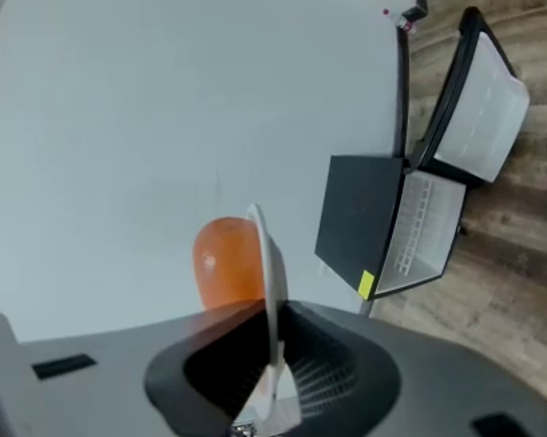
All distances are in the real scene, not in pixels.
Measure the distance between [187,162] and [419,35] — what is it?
130.5cm

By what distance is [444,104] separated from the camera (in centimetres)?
31.2

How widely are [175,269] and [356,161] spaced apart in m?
0.742

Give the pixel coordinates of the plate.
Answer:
[268, 263]

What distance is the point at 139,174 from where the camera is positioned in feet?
1.935

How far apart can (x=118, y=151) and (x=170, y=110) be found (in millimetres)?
221

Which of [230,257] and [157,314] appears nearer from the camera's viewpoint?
[230,257]

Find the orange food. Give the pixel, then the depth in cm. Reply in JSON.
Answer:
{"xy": [229, 261], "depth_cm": 11.4}

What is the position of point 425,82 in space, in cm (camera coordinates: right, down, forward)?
(74.0, -64.4, 69.7)

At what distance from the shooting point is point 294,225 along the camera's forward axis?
2.623 ft

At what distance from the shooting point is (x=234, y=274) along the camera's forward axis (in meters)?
0.113

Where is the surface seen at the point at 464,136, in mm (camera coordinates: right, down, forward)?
(494, -199, 372)

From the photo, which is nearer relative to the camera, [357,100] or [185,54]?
[185,54]

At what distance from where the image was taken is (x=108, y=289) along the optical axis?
0.650 m

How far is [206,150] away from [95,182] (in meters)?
0.401

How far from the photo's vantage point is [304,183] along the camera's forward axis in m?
0.763

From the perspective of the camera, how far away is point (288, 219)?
2.573 ft

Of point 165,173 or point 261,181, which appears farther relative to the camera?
point 261,181

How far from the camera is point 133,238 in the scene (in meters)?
0.637
